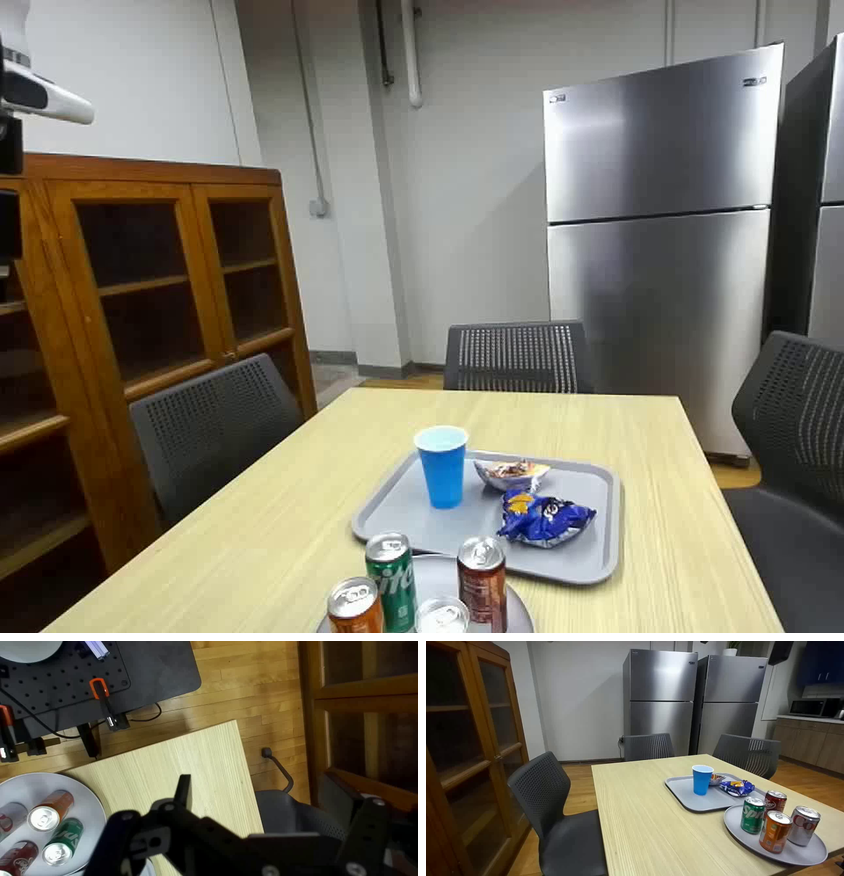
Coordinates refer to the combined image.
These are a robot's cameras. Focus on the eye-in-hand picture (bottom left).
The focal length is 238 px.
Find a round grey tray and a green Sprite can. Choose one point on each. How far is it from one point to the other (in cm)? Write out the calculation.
Round grey tray: at (93, 824), depth ≈ 58.6 cm
Green Sprite can: at (63, 841), depth ≈ 48.3 cm
Difference across the image ≈ 1.0 cm
Depth difference = 58.6 - 48.3 = 10.3 cm
Distance = √(difference across the image² + depth difference²) = √(1.0² + 10.3²) = 10.3 cm
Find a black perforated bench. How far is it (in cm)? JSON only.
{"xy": [156, 671], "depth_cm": 52.0}
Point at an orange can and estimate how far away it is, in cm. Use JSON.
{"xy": [50, 810], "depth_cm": 46.5}
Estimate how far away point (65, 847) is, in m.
0.480
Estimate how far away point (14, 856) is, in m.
0.501
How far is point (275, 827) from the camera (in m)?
1.059
